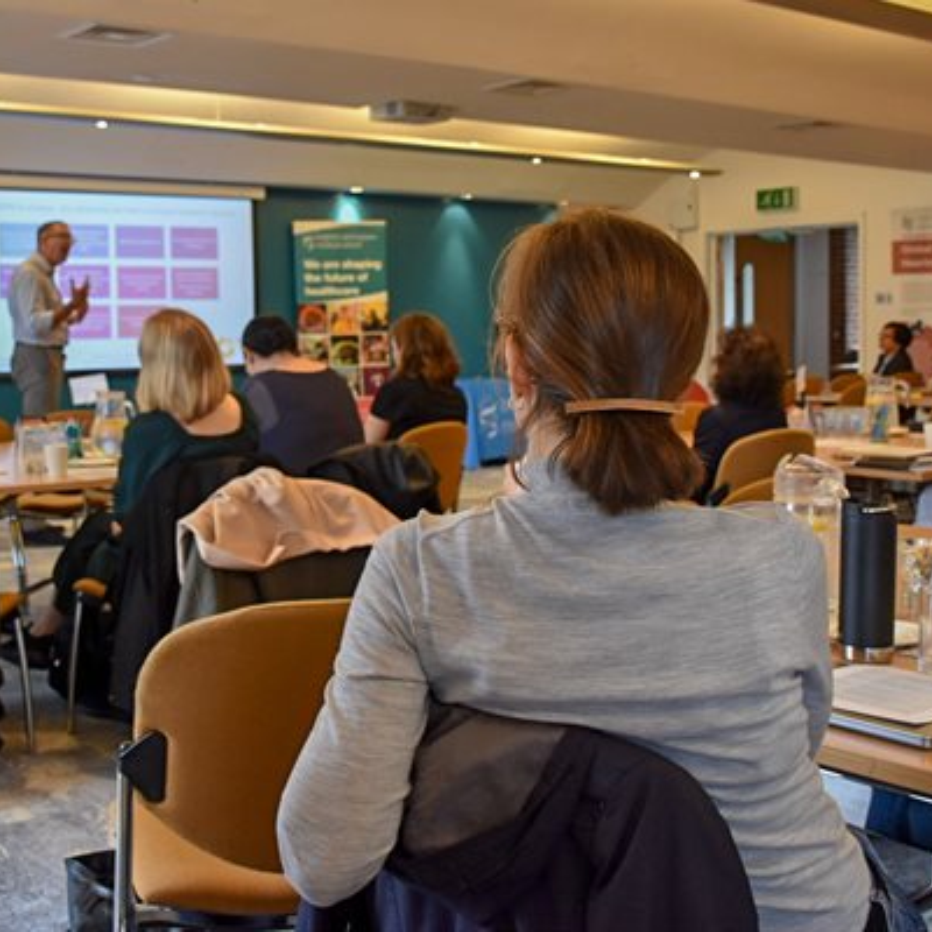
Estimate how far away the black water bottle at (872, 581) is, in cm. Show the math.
Edge pixels: (870, 502), (865, 661)
Actual size ~ 24.4 cm
Size in the image = sqrt((870 - 865)**2 + (661 - 502)**2) = 159 px
Focal length ~ 1480 px
Distance from the camera = focal length * actual size / size in the image = 1480 * 24.4 / 159 = 227.1 cm
